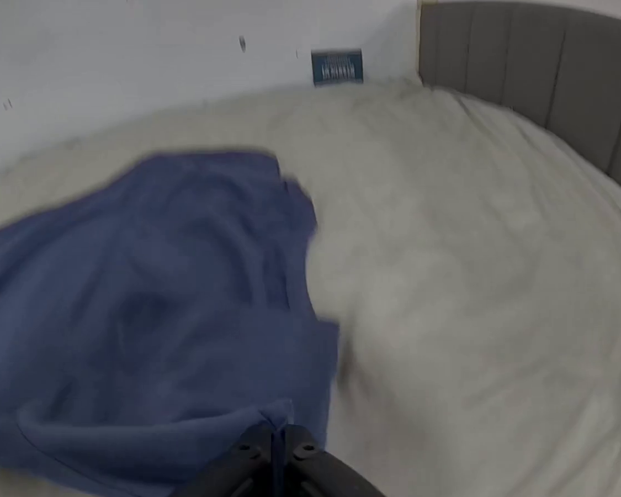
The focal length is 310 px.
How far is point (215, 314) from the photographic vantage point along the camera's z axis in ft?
0.746

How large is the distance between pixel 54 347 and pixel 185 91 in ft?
3.365

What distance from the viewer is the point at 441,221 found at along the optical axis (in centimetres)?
31.3

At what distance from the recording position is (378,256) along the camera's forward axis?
280 mm

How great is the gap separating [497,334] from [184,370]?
0.234m

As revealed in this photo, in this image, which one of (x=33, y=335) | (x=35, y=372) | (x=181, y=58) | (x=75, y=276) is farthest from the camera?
(x=181, y=58)

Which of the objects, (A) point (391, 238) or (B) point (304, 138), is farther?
(B) point (304, 138)

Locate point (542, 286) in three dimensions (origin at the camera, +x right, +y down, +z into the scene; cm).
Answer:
(21.6, 2.7, 24.0)

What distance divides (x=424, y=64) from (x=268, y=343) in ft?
3.366

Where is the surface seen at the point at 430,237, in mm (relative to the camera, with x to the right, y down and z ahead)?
(118, -13, 297)

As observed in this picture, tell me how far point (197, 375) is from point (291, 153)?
1.176 ft

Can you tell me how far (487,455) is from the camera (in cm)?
14.4

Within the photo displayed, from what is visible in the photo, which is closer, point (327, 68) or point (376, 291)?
point (376, 291)

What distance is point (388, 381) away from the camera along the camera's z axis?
0.622 ft

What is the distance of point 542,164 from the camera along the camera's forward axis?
1.259ft

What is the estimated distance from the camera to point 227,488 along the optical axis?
60 millimetres

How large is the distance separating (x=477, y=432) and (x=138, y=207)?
1.343 feet

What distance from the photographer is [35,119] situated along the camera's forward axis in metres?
0.862

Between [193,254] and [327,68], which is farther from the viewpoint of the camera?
[327,68]

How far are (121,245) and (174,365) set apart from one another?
6.77 inches

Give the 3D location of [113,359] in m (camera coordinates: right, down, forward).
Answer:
(-0.154, 0.083, 0.202)

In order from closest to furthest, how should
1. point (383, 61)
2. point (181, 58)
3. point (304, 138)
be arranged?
point (304, 138)
point (181, 58)
point (383, 61)

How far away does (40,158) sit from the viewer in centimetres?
78.3
